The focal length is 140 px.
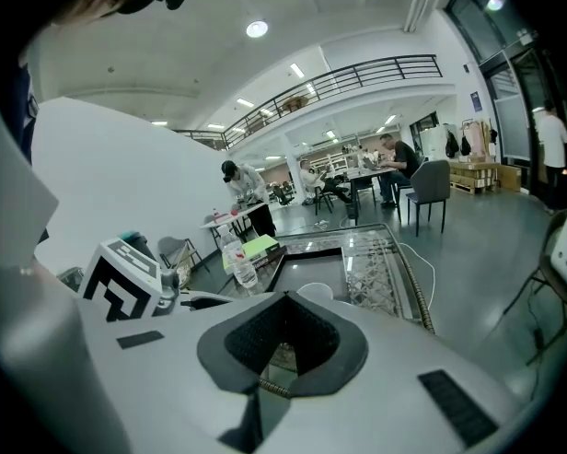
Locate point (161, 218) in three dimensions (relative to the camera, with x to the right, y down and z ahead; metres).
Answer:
(-1.923, -0.123, 1.793)

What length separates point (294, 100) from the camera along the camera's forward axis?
3309 mm

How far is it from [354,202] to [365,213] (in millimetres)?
557

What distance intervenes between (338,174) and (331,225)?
192.1 centimetres

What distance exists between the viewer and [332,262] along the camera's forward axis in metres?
0.430

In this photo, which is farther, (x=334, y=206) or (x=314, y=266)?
(x=334, y=206)

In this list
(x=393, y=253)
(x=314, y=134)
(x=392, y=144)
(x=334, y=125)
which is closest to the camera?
(x=393, y=253)

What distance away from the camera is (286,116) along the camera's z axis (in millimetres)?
3416

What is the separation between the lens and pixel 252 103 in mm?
3709

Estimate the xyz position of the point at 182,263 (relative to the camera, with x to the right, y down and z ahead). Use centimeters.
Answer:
(-93.1, 34.3, 111.0)

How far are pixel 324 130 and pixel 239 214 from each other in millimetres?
4243

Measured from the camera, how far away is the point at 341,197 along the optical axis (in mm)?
2874

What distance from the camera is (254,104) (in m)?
3.738

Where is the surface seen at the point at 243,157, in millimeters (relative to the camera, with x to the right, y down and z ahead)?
(-1415, -2463, 4505)

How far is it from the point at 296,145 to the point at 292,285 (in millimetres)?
4668

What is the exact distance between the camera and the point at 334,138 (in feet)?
13.259

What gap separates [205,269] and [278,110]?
4.681 metres

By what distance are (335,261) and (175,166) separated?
9.647 feet

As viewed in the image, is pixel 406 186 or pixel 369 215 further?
pixel 369 215

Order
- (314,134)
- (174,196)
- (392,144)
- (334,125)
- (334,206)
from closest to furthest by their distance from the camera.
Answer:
(392,144) < (174,196) < (334,206) < (334,125) < (314,134)

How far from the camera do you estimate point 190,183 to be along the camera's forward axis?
2310 millimetres

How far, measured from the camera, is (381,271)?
1.117 ft
